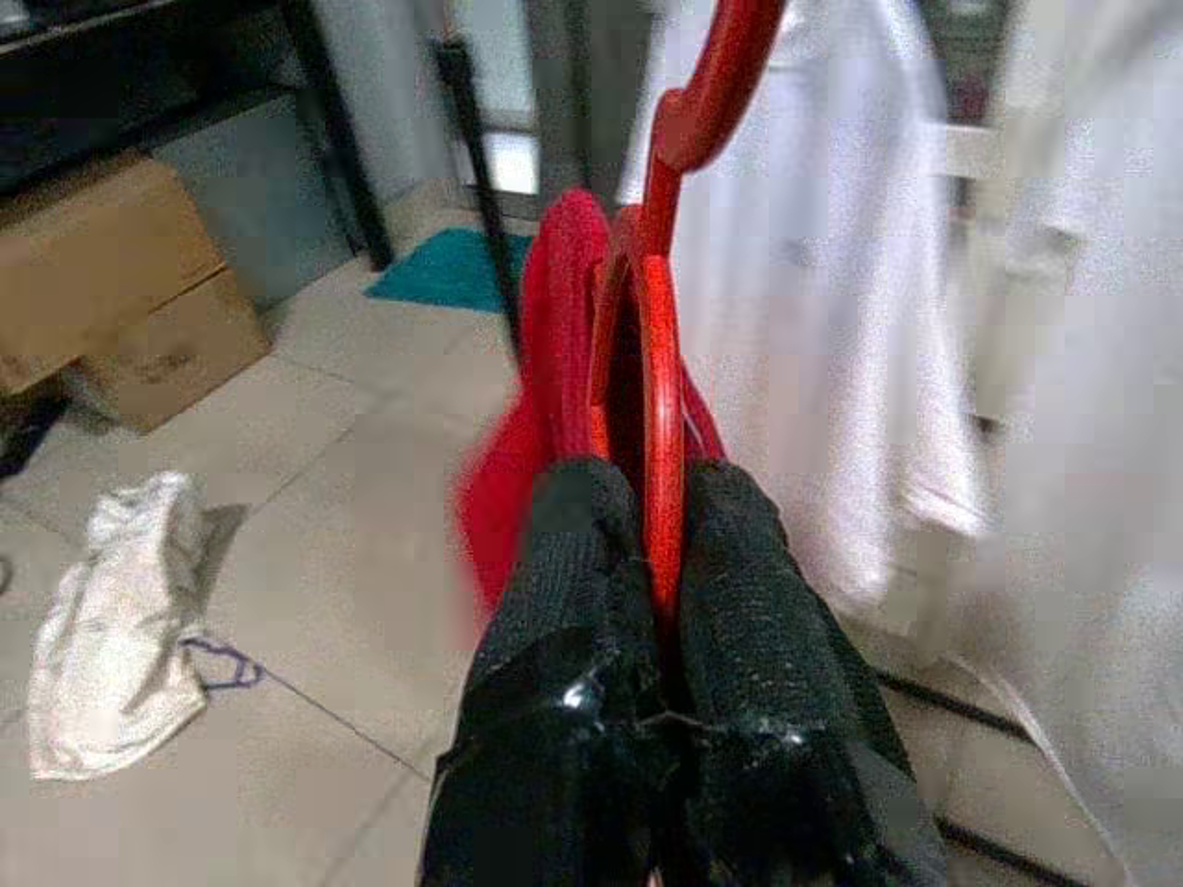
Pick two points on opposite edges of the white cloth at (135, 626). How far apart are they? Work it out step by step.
Physical size ≈ 22.7 cm
Endpoints: (44, 625), (197, 627)
Size in pixels = √((197 − 44)² + (627 − 625)²) = 153 px
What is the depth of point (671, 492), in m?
0.076
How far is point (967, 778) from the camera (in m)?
0.794
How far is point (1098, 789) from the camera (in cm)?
66.0
